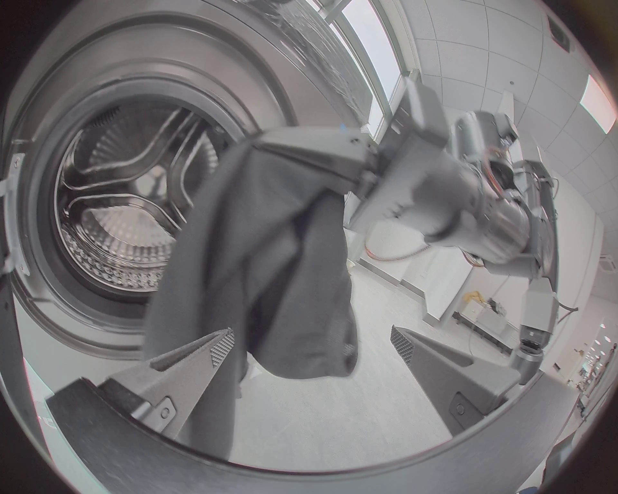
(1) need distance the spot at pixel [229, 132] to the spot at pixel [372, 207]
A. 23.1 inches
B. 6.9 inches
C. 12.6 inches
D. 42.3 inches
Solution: B
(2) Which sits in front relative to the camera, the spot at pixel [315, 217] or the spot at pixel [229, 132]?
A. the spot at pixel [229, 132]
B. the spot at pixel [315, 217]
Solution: B
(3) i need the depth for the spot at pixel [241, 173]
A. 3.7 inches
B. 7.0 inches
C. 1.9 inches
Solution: A
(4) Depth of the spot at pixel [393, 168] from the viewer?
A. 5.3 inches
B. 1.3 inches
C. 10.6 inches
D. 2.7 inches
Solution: D
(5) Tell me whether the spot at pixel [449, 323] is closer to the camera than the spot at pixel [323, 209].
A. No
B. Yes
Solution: A
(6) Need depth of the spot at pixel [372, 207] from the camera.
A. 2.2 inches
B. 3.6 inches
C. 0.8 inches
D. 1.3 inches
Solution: B
